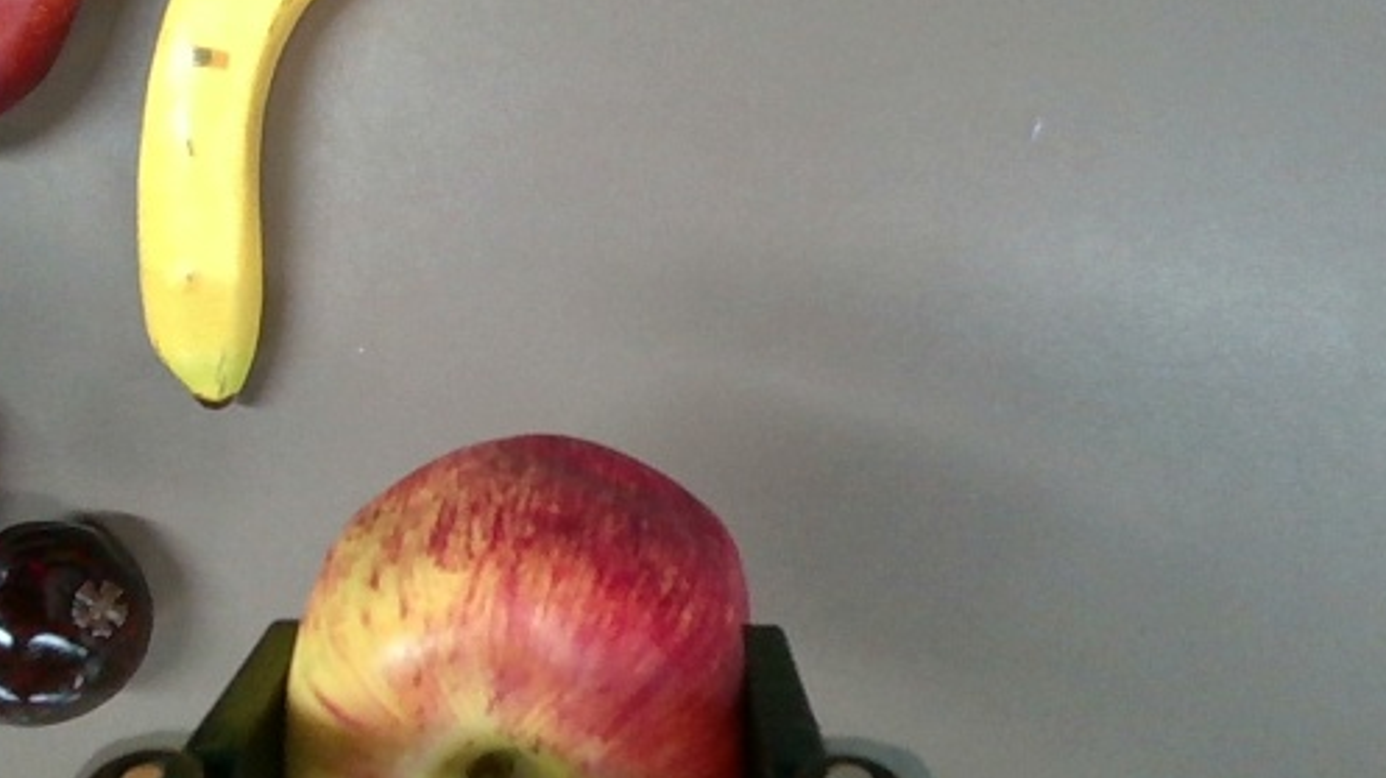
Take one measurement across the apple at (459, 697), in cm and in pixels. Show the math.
True span ≈ 5.8 cm
Edge pixels: (288, 697), (740, 697)
Span in pixels = 740 − 288 = 452 px
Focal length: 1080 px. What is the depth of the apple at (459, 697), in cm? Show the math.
Distance from the camera = focal length × true span ÷ span in pixels = 1080 × 5.8 ÷ 452 = 13.9 cm
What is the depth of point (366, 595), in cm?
13.9
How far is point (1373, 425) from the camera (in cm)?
35.8
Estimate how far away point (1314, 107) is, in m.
0.35
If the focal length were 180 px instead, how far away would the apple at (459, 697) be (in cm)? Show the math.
Distance from the camera = focal length × true span ÷ span in pixels = 180 × 5.8 ÷ 452 = 2.3 cm
